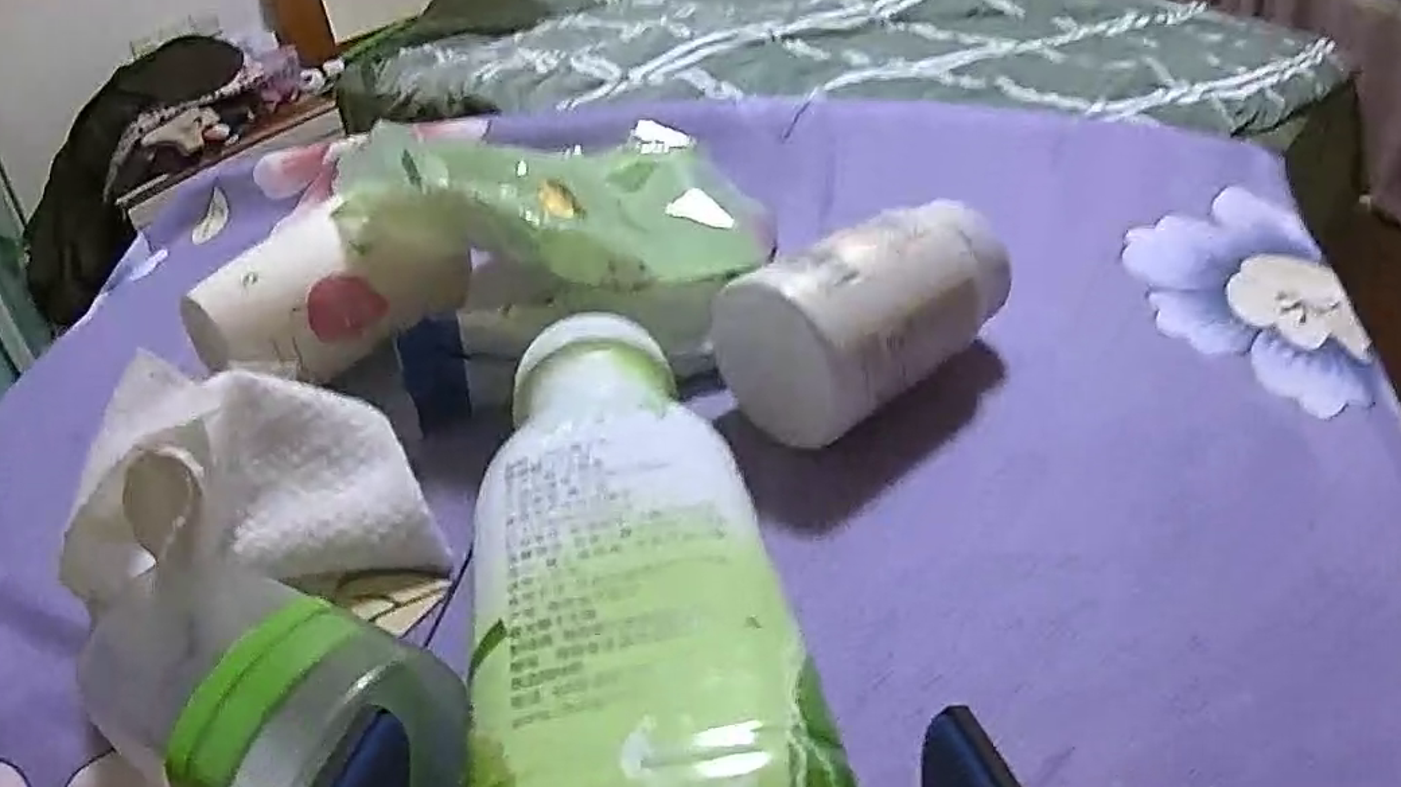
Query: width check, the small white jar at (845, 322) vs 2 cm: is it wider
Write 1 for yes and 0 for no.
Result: 1
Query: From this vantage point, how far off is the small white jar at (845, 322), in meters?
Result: 0.182 m.
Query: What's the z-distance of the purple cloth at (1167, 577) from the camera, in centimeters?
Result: 16.2 cm.
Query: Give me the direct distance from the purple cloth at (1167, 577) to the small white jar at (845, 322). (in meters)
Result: 0.095 m.
